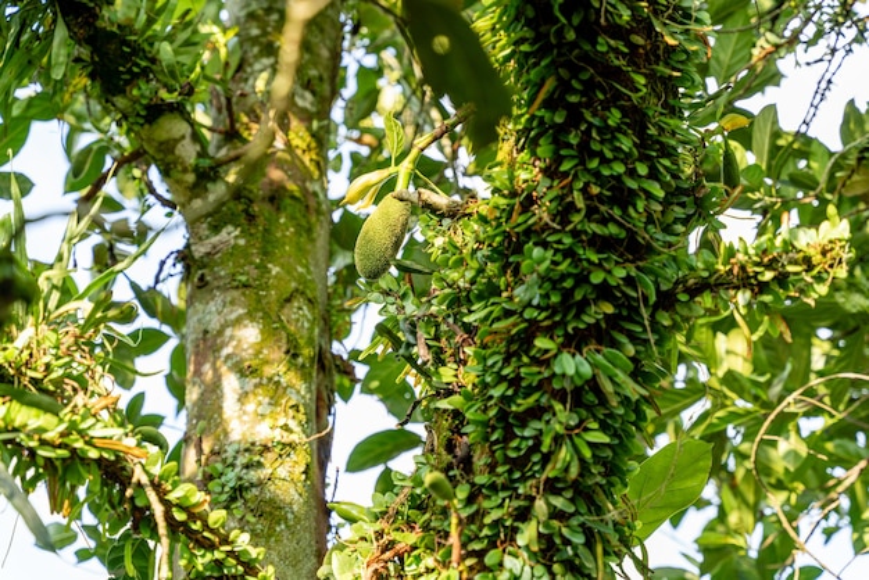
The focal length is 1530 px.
[request] If you measured the green jackfruit at (381,237) with a tape, what would you get along its longest side in metres?
[reply] About 0.10 m
[request] To grasp the green leaf at (669,483), what opening width is needed in metres?
[reply] About 0.08 m
[request] Measure the width of the green jackfruit at (381,237) from the image. (in metres)
[reply] About 0.05 m
[request] The thin branch at (429,200) width in metres?
[reply] About 0.02 m
